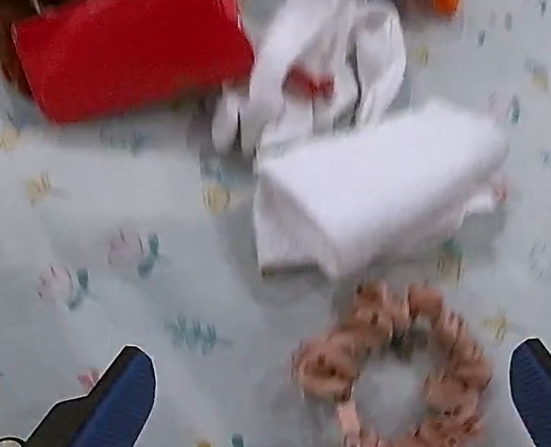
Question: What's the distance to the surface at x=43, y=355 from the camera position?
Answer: about 16.6 centimeters

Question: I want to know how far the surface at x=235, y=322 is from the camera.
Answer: about 18.0 centimeters

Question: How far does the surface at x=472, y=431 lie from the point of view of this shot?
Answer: about 16.3 centimeters

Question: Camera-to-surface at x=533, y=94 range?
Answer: about 24.0 centimeters

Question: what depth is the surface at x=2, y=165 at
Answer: about 19.1 centimeters

